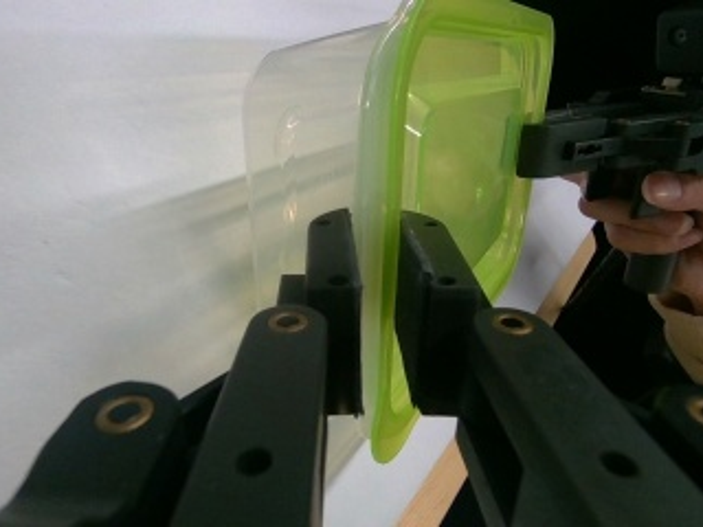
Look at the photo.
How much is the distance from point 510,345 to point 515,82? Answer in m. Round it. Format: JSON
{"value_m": 0.16}

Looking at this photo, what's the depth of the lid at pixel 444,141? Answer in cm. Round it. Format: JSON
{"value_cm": 19}

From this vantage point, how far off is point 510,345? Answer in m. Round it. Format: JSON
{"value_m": 0.07}

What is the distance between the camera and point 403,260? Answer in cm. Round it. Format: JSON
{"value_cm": 10}

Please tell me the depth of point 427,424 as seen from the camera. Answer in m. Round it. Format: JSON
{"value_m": 0.20}

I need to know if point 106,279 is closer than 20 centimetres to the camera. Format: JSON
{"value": true}

